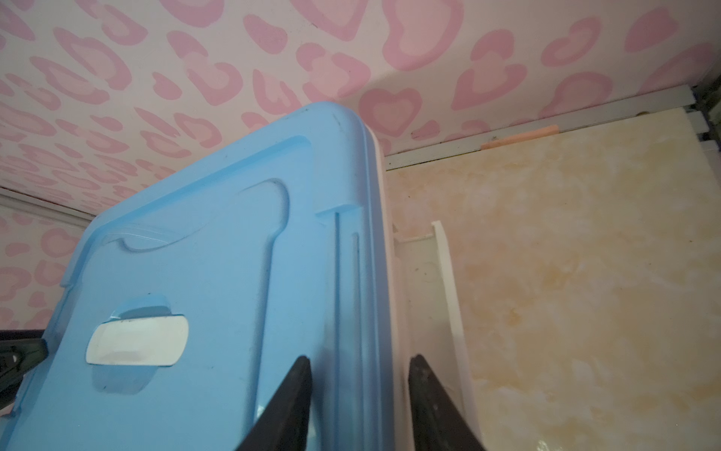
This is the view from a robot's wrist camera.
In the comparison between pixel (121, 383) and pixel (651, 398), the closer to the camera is pixel (121, 383).
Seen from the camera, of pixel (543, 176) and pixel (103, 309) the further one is pixel (543, 176).
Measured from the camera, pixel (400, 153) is 36.2 centimetres away.
